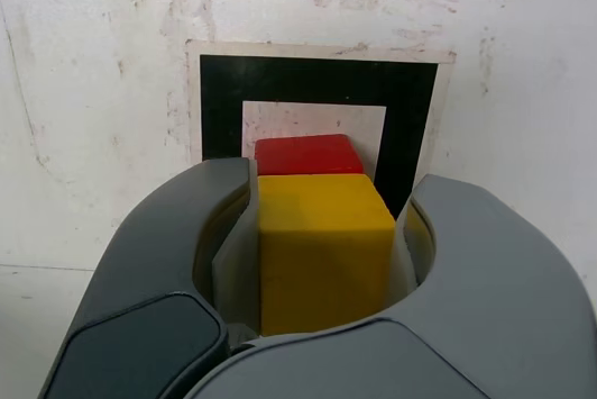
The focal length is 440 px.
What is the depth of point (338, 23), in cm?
16.6
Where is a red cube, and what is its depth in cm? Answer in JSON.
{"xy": [309, 154], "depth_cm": 16.7}
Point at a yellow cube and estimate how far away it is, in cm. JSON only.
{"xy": [321, 251], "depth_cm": 11.4}
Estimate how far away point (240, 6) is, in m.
0.17
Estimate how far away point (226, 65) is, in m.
0.18
